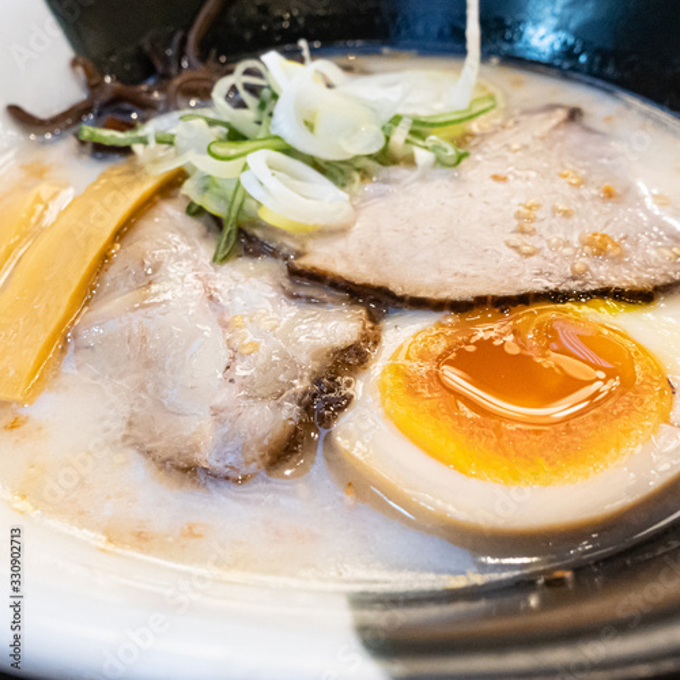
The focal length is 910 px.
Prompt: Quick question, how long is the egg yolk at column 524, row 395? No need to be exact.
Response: 36 millimetres

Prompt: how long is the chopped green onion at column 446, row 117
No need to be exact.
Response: 19 millimetres

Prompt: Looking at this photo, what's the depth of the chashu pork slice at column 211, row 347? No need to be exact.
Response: 119 millimetres

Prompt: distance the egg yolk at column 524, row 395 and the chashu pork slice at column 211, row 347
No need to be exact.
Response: 41 millimetres

